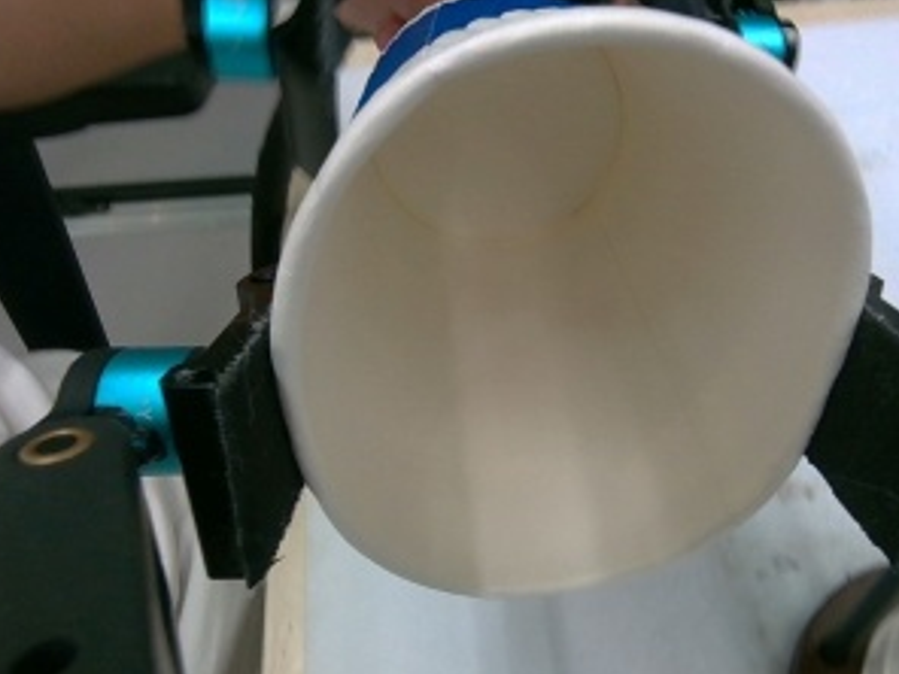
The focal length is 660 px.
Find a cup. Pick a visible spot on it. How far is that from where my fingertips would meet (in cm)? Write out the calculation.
Where the fingertips would meet: pixel (549, 371), depth ≈ 11.2 cm
Cup: pixel (569, 317), depth ≈ 13.6 cm
Forward = object depth - fingertip depth = 13.6 - 11.2 = 2.4 cm
Right of the fingertips ≈ 0.6 cm
Down from the fingertips ≈ -1.0 cm
Straight-line distance = sqrt(forward^2 + right^2 + down^2) = sqrt(2.4^2 + 0.6^2 + (-1.0)^2) = 2.7 cm
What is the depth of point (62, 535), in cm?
5.6
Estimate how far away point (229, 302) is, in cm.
122.8
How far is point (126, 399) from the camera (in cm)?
7.9
